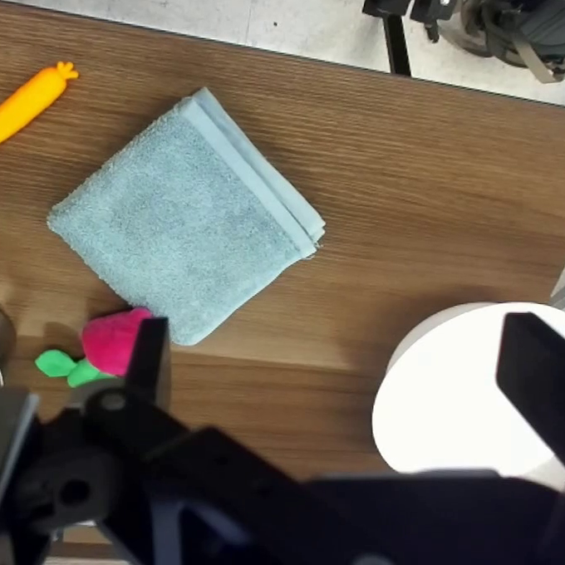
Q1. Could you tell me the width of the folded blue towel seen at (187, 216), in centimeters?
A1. 17.0 cm

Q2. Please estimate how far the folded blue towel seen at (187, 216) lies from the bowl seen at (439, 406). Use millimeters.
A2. 318 mm

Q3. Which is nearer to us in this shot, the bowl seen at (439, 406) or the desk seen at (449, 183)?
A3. the desk

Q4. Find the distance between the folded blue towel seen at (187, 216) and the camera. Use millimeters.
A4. 491 mm

